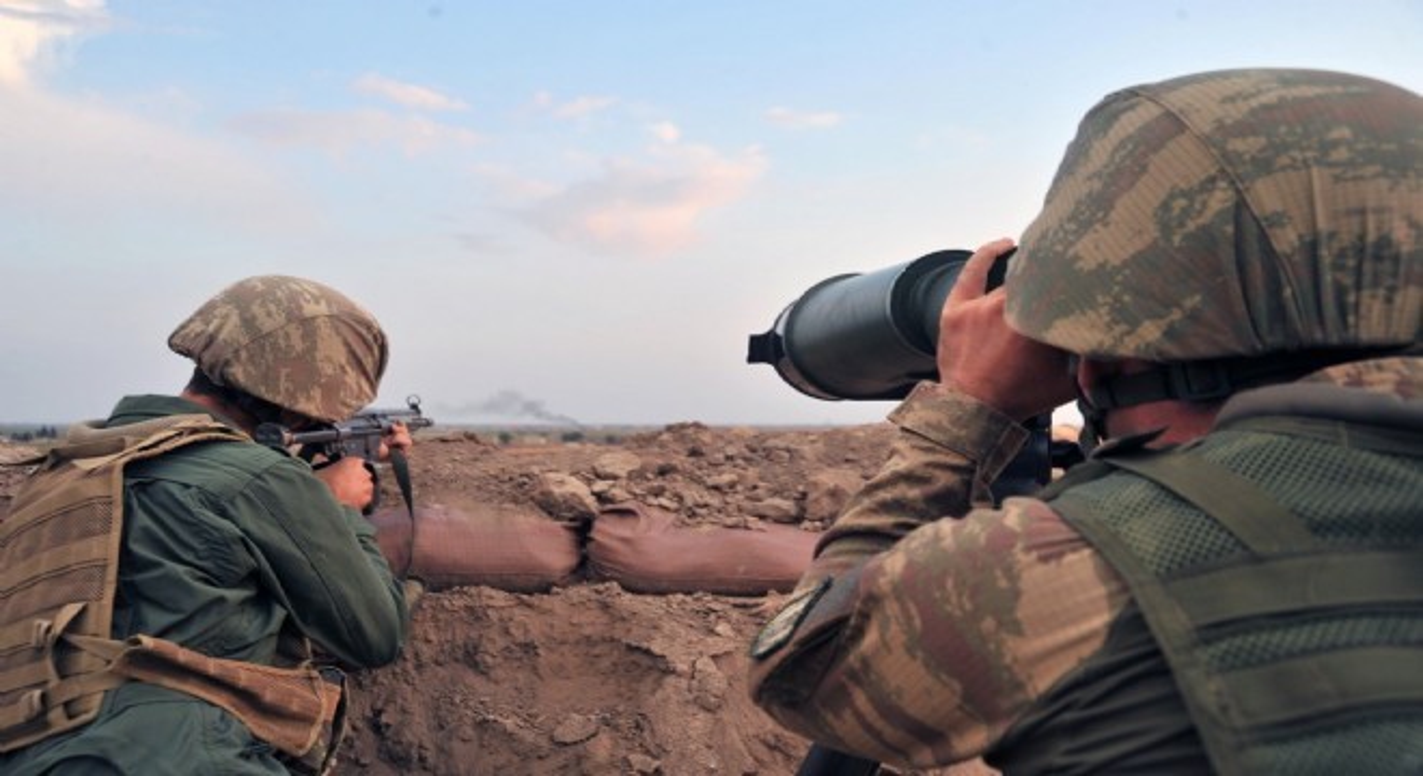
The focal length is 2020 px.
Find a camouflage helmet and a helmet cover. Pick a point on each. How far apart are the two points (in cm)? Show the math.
Camouflage helmet: at (1232, 220), depth ≈ 151.5 cm
Helmet cover: at (287, 345), depth ≈ 264.2 cm
Offset in the image plane ≈ 94.6 cm
Depth offset = 264.2 - 151.5 = 112.7 cm
Distance = √(offset in the image plane² + depth offset²) = √(94.6² + 112.7²) = 147.1 cm
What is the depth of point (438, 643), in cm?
309.4
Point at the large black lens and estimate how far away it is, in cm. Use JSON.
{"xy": [865, 330], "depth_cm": 190.4}
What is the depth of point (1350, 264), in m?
1.502
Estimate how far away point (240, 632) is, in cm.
232.0
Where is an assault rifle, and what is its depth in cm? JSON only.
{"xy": [354, 442], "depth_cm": 278.7}
